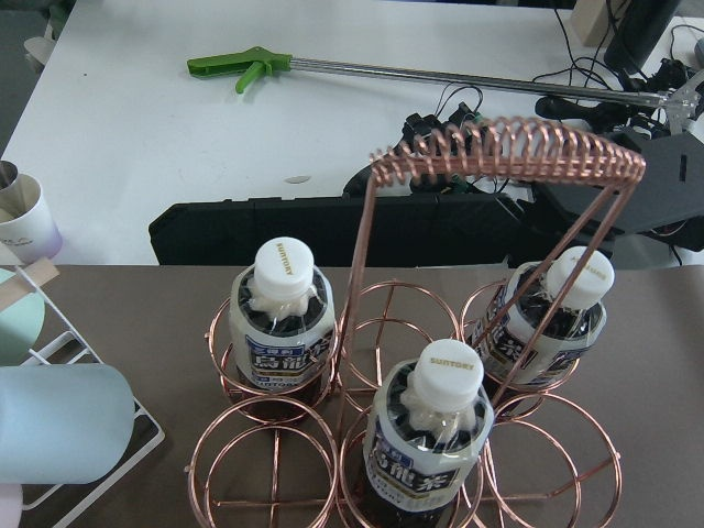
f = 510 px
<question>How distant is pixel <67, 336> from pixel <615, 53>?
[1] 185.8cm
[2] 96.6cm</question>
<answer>[2]</answer>
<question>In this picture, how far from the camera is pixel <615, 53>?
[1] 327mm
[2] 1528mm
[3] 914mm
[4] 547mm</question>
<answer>[3]</answer>
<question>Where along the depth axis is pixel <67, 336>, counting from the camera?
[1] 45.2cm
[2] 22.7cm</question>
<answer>[1]</answer>
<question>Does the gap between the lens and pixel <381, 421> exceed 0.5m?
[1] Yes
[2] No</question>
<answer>[2]</answer>
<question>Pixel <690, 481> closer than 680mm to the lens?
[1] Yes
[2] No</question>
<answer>[1]</answer>
